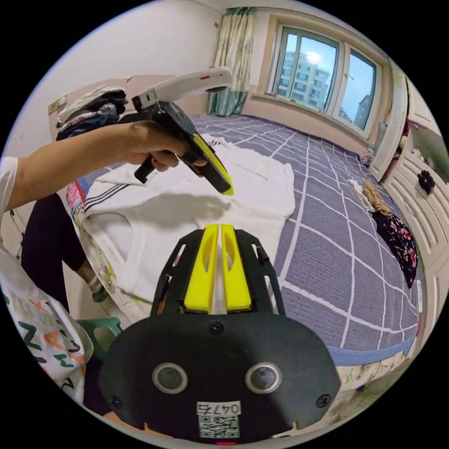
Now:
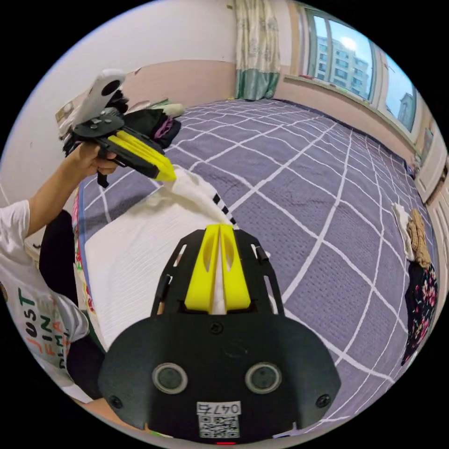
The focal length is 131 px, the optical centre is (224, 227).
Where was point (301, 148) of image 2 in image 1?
[274, 150]
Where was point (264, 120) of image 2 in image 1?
[241, 131]
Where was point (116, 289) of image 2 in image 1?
[165, 235]
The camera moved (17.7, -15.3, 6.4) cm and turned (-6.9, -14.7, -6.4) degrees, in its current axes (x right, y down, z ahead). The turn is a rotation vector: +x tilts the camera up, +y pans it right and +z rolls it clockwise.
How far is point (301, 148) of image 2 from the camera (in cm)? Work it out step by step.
Same point in image 1: (274, 150)
Lens distortion: too large to triangulate
Depth ≈ 46.1 cm
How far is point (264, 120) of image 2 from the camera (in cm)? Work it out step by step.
Same point in image 1: (241, 131)
Lens distortion: too large to triangulate
Depth ≈ 63.8 cm
